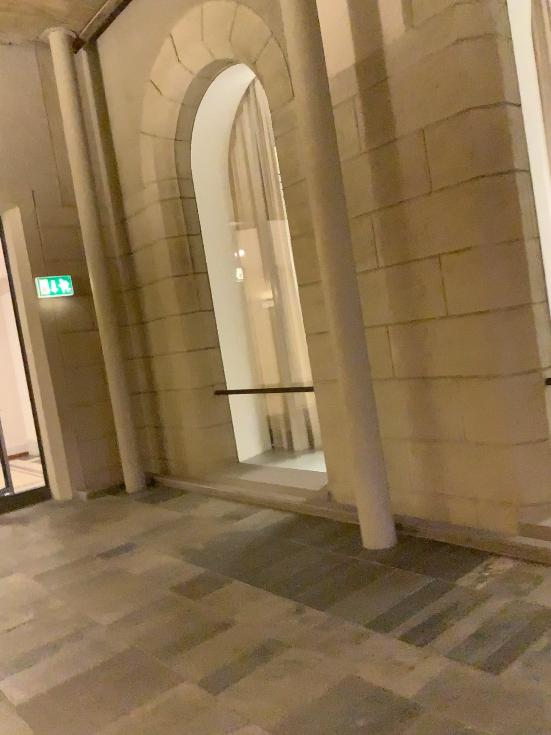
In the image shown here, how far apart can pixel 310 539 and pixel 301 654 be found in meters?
1.42

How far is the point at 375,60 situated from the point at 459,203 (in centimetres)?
114

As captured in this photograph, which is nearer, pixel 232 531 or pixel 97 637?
pixel 97 637

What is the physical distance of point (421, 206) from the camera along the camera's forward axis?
3881 mm

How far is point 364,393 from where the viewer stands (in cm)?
372

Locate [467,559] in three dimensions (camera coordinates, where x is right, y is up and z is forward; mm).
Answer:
(1093, -1131, 3453)

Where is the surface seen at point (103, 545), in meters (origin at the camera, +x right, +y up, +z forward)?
(-1.31, -1.42, 4.68)

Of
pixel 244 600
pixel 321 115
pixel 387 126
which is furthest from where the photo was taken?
pixel 387 126

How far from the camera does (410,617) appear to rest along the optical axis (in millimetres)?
2883

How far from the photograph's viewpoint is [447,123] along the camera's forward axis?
366 cm

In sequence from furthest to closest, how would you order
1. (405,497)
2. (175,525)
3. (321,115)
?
(175,525), (405,497), (321,115)

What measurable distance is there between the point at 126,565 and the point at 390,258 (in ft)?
9.05

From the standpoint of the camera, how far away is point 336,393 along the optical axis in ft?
15.2

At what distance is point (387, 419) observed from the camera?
14.4ft

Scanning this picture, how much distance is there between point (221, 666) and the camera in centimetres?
274

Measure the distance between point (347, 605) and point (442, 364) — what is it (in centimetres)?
165

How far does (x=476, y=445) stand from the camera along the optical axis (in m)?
3.85

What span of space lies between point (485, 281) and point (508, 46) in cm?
134

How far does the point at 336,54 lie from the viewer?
414 centimetres

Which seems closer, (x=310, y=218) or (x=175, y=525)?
(x=310, y=218)

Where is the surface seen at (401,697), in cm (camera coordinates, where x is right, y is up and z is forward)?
(48, -128, 232)

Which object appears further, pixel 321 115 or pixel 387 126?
pixel 387 126

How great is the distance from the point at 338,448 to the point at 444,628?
2094mm
